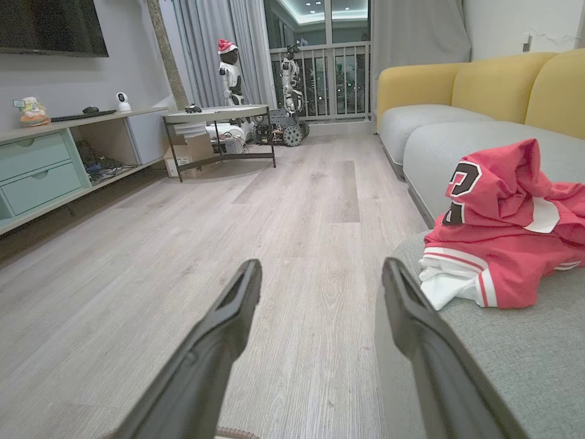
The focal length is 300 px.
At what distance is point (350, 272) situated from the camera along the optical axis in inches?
40.55

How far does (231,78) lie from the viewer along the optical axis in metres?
3.264

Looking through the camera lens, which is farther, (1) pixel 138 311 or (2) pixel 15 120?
(2) pixel 15 120

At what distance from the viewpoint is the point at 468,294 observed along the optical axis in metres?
0.341

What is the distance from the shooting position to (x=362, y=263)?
3.540ft

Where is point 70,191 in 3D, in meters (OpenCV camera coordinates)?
(-1.148, -0.144, 1.675)

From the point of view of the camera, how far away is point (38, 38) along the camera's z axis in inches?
71.40

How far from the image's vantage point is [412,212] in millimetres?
1422

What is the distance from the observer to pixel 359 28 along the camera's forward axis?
11.321 ft

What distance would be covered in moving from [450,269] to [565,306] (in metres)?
0.122

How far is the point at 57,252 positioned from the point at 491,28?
3424 millimetres

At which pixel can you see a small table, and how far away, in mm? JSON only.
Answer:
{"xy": [216, 115], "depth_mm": 2211}

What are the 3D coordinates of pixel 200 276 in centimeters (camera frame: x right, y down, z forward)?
(-32.7, 20.5, 112.6)

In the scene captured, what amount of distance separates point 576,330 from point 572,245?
0.355 ft

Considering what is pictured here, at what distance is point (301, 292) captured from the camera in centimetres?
96.8

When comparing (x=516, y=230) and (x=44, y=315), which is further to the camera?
(x=44, y=315)

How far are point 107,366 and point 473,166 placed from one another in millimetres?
921
